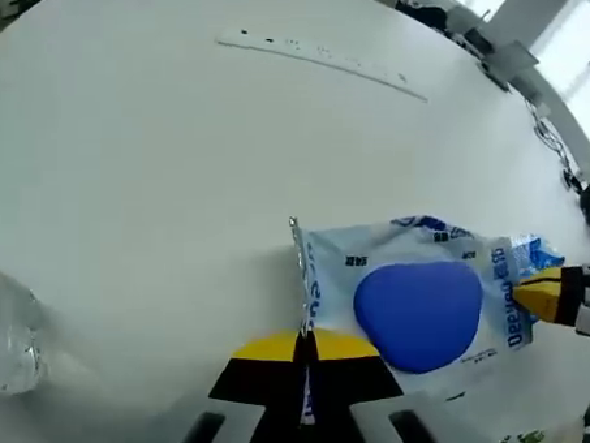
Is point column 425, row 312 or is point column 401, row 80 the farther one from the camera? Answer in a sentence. Point column 401, row 80 is further.
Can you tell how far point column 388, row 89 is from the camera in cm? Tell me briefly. About 30.9 centimetres.
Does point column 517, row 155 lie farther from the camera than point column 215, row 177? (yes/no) Yes
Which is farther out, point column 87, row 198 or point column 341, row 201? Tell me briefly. Farther: point column 341, row 201
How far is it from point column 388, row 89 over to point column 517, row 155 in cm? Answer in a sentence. That's roughly 33.7 centimetres.
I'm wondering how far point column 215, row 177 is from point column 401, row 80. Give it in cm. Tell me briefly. About 31.9 centimetres, straight-line.
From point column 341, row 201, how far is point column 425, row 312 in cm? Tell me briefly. Around 9.7 centimetres.
